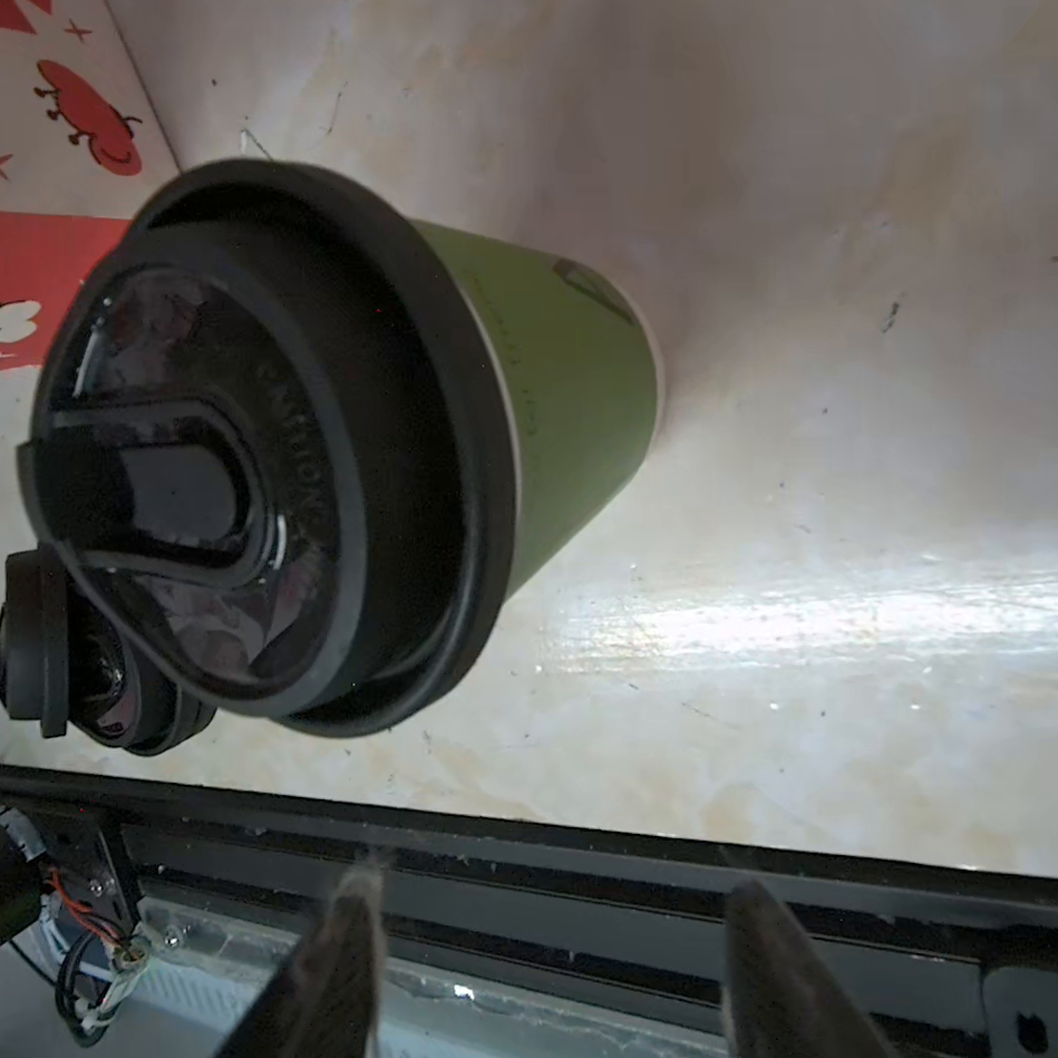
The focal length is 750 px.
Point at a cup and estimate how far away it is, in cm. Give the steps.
Location: (292, 445)
Edge pixels: (97, 264), (502, 606)
Span in the image = sqrt((502 - 97)^2 + (606 - 264)^2) = 530 px
Real span ≈ 7.8 cm
Depth = focal length * real span / span in the image = 750 * 7.8 / 530 = 11.0 cm
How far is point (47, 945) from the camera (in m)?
0.492
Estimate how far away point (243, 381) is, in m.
0.106
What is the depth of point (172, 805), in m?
0.378
